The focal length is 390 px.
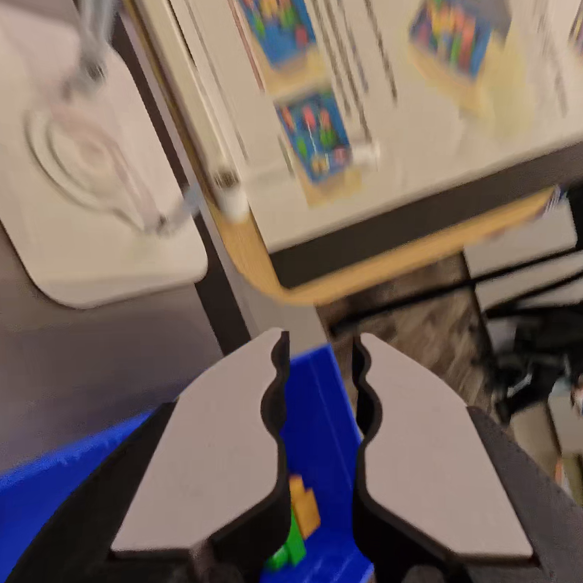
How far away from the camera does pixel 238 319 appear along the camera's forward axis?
445 mm

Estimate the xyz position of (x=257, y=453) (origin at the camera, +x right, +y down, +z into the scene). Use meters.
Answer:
(-0.007, 0.034, 0.077)

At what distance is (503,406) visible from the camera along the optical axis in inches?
154.16

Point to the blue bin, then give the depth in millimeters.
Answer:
(312, 398), 393 millimeters

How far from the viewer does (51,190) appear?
1.103 ft

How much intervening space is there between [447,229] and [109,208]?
0.277 meters

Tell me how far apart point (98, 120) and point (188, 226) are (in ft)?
0.360

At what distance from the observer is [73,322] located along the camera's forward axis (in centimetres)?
31.3

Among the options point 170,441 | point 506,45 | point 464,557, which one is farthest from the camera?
point 506,45

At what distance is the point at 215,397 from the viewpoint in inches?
3.74

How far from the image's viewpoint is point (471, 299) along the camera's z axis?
4.305 metres

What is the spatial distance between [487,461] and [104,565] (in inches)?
2.80

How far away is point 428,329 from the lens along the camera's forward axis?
3036 mm

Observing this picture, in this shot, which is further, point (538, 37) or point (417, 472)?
point (538, 37)

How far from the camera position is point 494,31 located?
10.48 inches

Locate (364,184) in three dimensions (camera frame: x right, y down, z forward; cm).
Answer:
(4.6, -6.1, 25.2)

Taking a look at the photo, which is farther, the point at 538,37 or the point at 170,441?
the point at 538,37

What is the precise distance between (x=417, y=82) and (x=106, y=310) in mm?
278
